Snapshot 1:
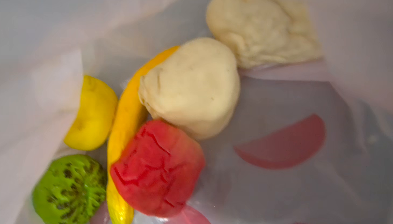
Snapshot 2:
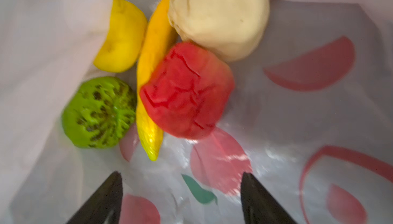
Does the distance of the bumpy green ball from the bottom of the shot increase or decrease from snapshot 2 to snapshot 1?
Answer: decrease
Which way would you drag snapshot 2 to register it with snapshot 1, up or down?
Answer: down
